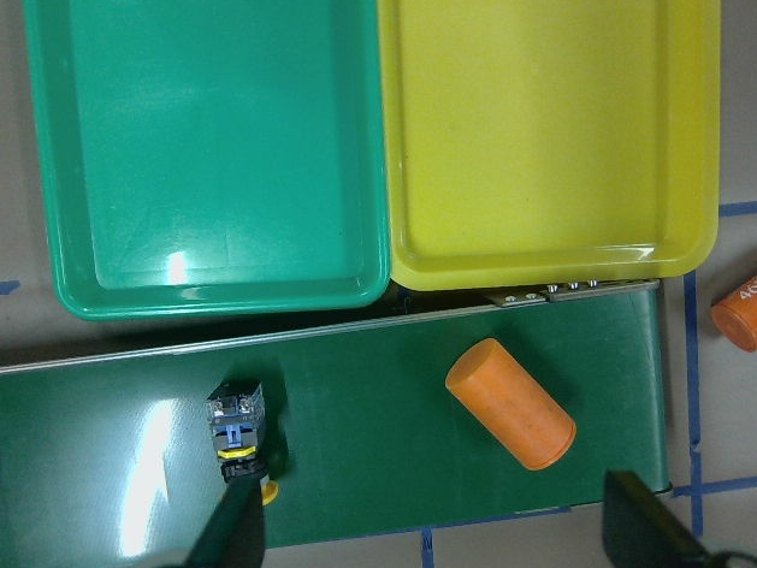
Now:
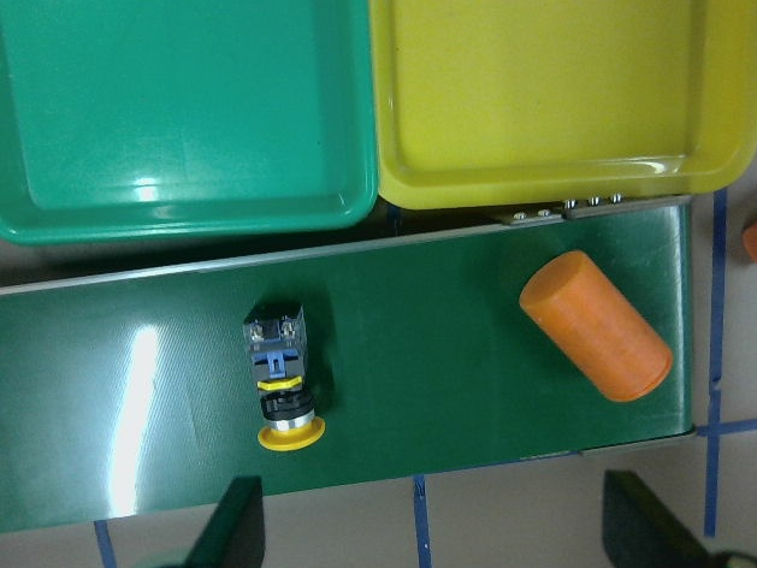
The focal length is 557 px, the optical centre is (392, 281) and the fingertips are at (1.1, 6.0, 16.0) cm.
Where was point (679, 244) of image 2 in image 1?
[649, 322]
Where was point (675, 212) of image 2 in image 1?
[645, 294]
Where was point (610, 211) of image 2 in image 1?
[586, 295]
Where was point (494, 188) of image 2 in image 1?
[488, 273]
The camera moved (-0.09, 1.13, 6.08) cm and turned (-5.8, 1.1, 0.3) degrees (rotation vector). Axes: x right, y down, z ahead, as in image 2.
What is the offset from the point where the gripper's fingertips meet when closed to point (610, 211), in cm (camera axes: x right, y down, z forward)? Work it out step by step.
In image 1: (586, 295)
Lens distortion: small
Corrected for the turn = (586, 295) rotated by (5.8, -1.1, -0.3) degrees = (575, 238)
Disparity in x = 575 - 610 = -35 px
Pixels from centre = 575 - 392 = 183 px
Depth = (focal length * move right - pixels from centre * move ahead) / disparity = (557 * (-0.09) - 183 * 6.08) / (-35) = (-50.13 - 1112.64) / (-35) = -1162.77 / (-35) = 33.2 cm
Right of the camera = (x - centre x) * depth / focal length = (610 - 392) * 33.2 / 557 = 13.0 cm
Down from the camera = (y - centre y) * depth / focal length = (211 - 281) * 33.2 / 557 = -4.2 cm
From the fingertips = (right, down, depth) - fingertips = (13.0, -4.2, 33.2) - (1.1, 6.0, 16.0) = (11.9, -10.2, 17.2) cm
Would closing now pinch that exact spot? no
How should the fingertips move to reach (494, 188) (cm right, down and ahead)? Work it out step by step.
In image 1: (488, 273)
Lens distortion: small
Corrected for the turn = (488, 273) rotated by (5.8, -1.1, -0.3) degrees = (477, 216)
Disparity in y = 216 - 188 = 28 px
Pixels from centre = 216 - 281 = -65 px
Depth = (focal length * move down - pixels from centre * move ahead) / disparity = (557 * 1.13 - (-65) * 6.08) / 28 = (629.41 - (-395.2)) / 28 = 1024.61 / 28 = 36.6 cm
Right of the camera = (x - centre x) * depth / focal length = (494 - 392) * 36.6 / 557 = 6.7 cm
Down from the camera = (y - centre y) * depth / focal length = (188 - 281) * 36.6 / 557 = -6.1 cm
From the fingertips = (right, down, depth) - fingertips = (6.7, -6.1, 36.6) - (1.1, 6.0, 16.0) = (5.6, -12.1, 20.6) cm
Would closing now pinch that exact spot? no
